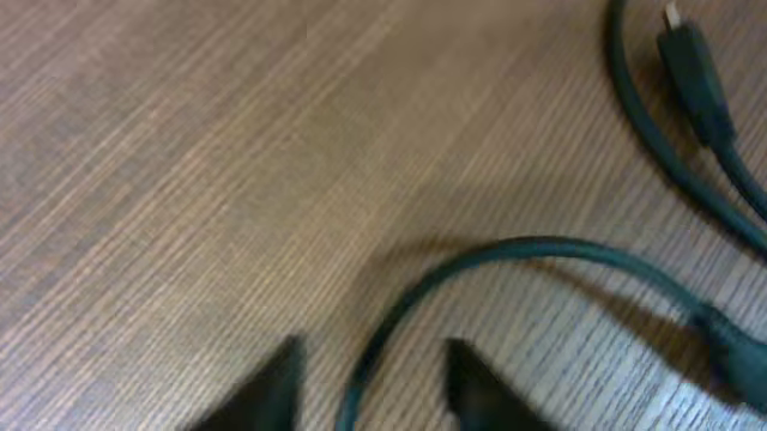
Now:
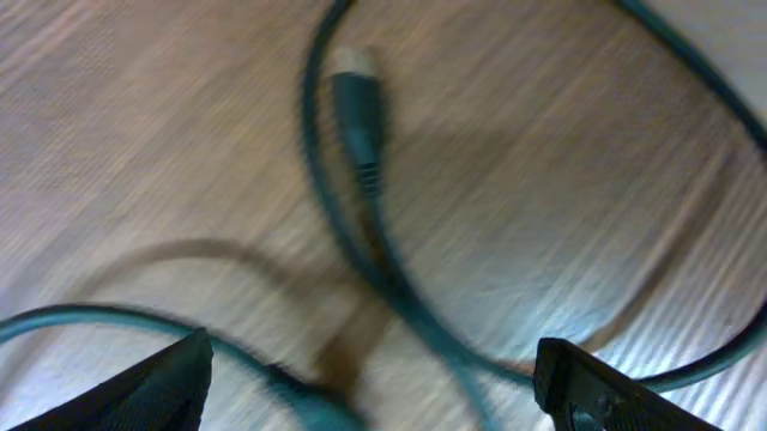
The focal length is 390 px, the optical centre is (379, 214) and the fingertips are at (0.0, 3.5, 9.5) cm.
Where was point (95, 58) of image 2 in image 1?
[412, 51]
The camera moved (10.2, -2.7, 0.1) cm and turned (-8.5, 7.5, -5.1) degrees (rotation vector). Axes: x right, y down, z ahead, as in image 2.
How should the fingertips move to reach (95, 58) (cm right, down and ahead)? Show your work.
Match in image 1: (412, 51)
Lens distortion: small
Without the rotation = (412, 51) rotated by (8.5, -7.5, 5.1) degrees = (380, -19)
Shift in x = 380 - 95 = 285 px
Pixels from centre = 380 - 379 = 1 px
Depth = (focal length × move right - pixels from centre × move ahead) / shift = (390 × 10.2 - 1 × 0.1) / 285 = (3978 - 0.1) / 285 = 3977.9 / 285 = 14.0 cm
Right of the camera ≈ -10.4 cm
Down from the camera ≈ -5.7 cm
From the fingertips = (right, down, depth) - fingertips = (-10.4, -5.7, 14.0) - (0.0, 3.5, 9.5) = (-10.4, -9.2, 4.5) cm
Between the fingers? no
